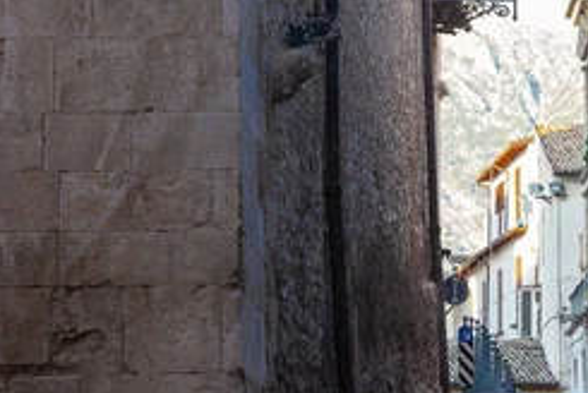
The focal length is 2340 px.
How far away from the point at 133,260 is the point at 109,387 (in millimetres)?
645

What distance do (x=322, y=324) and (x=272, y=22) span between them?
3.02 meters

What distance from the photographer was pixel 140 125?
11850mm

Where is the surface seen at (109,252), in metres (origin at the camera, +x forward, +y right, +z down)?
(11.76, -0.92, 0.28)

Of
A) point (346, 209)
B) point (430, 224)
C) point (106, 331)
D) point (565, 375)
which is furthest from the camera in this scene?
point (565, 375)

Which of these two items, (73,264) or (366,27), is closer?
(73,264)

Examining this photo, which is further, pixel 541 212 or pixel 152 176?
pixel 541 212

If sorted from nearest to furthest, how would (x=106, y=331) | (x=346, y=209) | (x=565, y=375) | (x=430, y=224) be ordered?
(x=106, y=331), (x=346, y=209), (x=430, y=224), (x=565, y=375)

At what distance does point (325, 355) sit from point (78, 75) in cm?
423

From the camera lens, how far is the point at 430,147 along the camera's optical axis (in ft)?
85.0

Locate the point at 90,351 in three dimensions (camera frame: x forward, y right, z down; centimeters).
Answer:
(1172, -101, 77)

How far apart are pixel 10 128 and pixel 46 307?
0.94 metres

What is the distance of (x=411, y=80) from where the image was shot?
23.8 meters

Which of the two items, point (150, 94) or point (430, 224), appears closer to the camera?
point (150, 94)

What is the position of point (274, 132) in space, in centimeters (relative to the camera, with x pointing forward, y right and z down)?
(1347, -11, -36)

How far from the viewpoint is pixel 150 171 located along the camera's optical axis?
11.8 metres

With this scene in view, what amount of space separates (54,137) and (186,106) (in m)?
0.69

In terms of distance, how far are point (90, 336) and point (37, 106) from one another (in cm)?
121

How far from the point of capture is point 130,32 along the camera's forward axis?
469 inches

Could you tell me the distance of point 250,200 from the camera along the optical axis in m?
12.1

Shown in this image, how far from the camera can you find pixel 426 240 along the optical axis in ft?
81.7

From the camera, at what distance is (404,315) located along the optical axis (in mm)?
21699

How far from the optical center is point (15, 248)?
1185 centimetres
